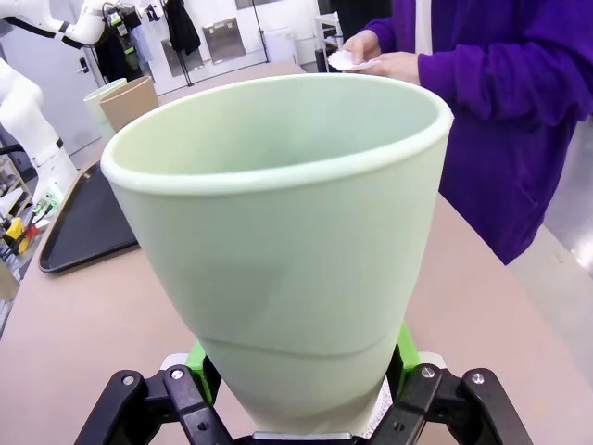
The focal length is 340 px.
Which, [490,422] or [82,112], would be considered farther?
[82,112]

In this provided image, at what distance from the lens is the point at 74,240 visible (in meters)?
0.423

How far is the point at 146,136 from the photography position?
0.089 metres

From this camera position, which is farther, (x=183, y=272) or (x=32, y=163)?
(x=32, y=163)

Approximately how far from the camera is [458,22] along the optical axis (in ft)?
1.269

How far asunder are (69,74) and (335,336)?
4543 mm

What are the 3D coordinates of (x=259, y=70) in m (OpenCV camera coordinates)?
(-0.122, -0.469, 0.906)

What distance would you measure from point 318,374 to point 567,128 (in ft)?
1.790

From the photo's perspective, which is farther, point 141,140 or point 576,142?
point 576,142

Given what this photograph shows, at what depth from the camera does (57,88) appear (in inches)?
122.09

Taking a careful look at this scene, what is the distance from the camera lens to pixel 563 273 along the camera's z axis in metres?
1.180

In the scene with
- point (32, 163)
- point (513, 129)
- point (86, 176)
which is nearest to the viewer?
point (513, 129)

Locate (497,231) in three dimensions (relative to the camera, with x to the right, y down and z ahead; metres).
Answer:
(0.356, 0.000, 0.543)

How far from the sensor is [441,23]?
417mm

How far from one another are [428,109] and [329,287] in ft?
0.165

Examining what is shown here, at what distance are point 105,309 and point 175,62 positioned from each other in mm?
4009

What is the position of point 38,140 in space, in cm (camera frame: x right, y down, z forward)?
(-71.9, -24.8, 69.6)

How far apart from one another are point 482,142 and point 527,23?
0.667 feet

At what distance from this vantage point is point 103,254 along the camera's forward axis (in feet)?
1.249

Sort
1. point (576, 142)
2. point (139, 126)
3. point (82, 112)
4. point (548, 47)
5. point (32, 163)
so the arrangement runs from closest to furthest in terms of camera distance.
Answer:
point (139, 126)
point (548, 47)
point (32, 163)
point (576, 142)
point (82, 112)

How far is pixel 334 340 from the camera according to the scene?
77mm

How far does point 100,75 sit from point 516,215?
4319 millimetres

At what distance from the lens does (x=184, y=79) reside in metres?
3.649
